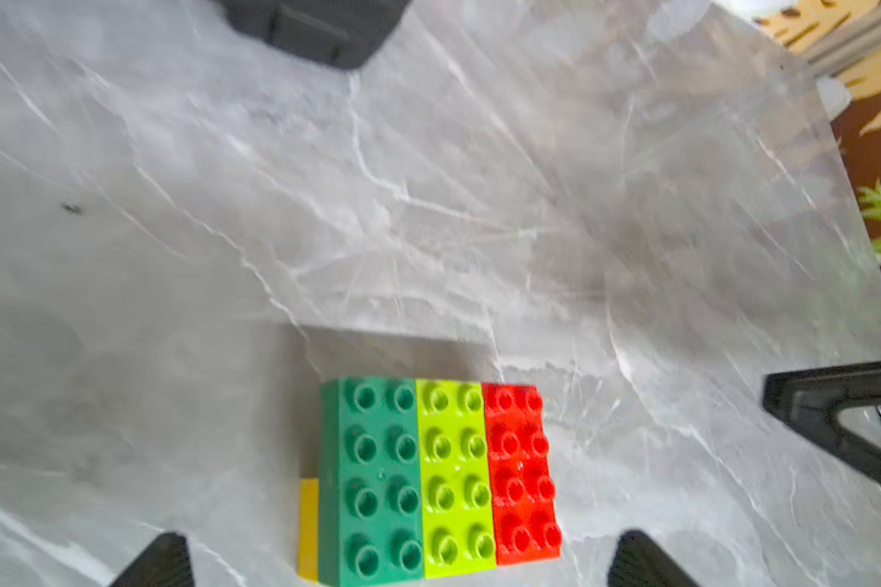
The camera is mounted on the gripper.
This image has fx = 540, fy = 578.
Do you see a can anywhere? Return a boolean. false
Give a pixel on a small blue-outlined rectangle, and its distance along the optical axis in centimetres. I don't see the small blue-outlined rectangle anywhere in the frame.
